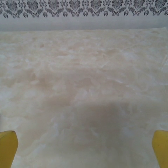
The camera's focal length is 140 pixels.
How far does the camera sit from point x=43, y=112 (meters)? Approximately 0.242 meters.
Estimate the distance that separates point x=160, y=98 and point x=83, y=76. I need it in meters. Approximately 0.157 meters.
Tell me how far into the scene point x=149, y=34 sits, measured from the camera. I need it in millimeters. Approximately 403 millimeters.
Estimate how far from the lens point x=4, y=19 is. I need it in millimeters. Approximately 418 millimeters.
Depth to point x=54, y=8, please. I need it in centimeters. Approximately 39.5 centimeters.
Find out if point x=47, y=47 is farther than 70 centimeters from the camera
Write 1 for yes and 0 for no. 0
